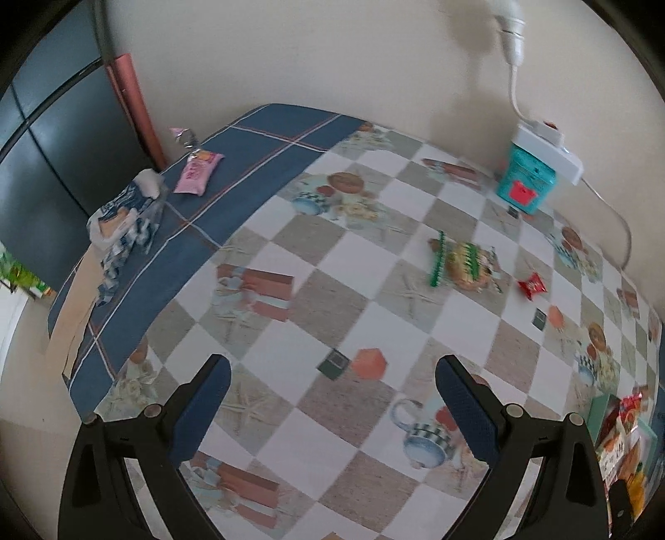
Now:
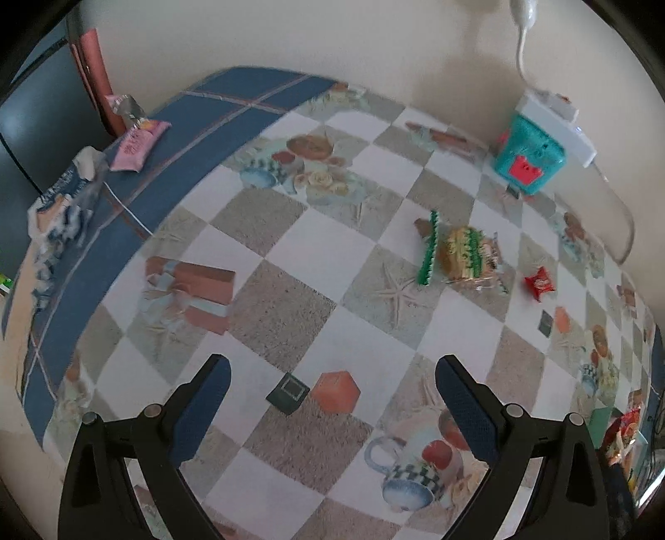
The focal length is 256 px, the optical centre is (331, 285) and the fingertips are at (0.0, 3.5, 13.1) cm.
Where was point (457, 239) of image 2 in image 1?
[459, 252]
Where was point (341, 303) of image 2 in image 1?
[373, 299]
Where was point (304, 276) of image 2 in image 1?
[345, 280]
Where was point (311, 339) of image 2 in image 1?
[351, 325]
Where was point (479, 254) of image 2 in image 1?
[477, 263]
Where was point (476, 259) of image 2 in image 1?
[474, 267]
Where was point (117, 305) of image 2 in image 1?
[190, 301]
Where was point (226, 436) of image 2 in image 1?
[282, 399]
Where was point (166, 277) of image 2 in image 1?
[236, 280]
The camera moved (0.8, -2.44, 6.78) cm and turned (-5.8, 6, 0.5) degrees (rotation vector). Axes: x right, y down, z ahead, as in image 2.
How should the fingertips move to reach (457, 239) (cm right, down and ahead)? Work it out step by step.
In image 1: (459, 252)
Lens distortion: too large to triangulate
Depth by eye ≈ 18.8 cm
Right of the camera ≈ 10.3 cm
Down from the camera ≈ -3.8 cm
From the fingertips = (right, down, depth) − fingertips = (10.3, -3.8, 18.8) − (0.0, 3.5, 13.1) = (10.3, -7.3, 5.7) cm
Between the fingers? no
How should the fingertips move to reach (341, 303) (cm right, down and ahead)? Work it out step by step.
In image 1: (373, 299)
Lens distortion: small
Corrected for the turn = (373, 299) rotated by (5.8, -6, -0.5) degrees = (346, 273)
Parallax in y = 273 − 303 = -30 px
Pixels from centre = 273 − 285 = -12 px
Depth = (focal length × move down − pixels from centre × move ahead) / parallax = (256 × (-2.44) − (-12) × 6.78) / (-30) = (-624.64 − (-81.36)) / (-30) = -543.28 / (-30) = 18.1 cm
Right of the camera = (x − centre x) × depth / focal length = (341 − 331) × 18.1 / 256 = 0.7 cm
Down from the camera = (y − centre y) × depth / focal length = (303 − 285) × 18.1 / 256 = 1.3 cm
From the fingertips = (right, down, depth) − fingertips = (0.7, 1.3, 18.1) − (0.0, 3.5, 13.1) = (0.7, -2.2, 5.0) cm
Between the fingers? no
